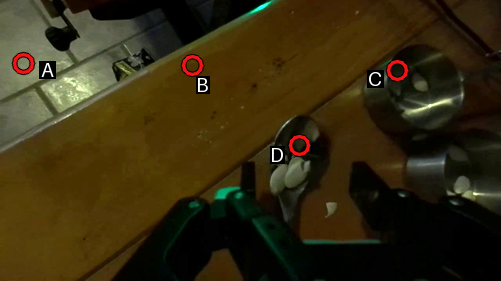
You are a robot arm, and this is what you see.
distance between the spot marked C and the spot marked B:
0.151 m
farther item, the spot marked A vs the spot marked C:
the spot marked A
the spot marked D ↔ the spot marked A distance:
1.072 m
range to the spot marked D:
0.196 m
